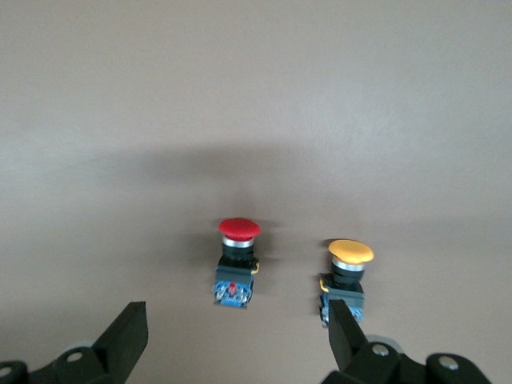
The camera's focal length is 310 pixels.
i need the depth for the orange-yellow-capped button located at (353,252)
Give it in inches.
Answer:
Approximately 10.7 inches.
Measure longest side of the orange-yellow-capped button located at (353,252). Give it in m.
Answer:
Approximately 0.039 meters.
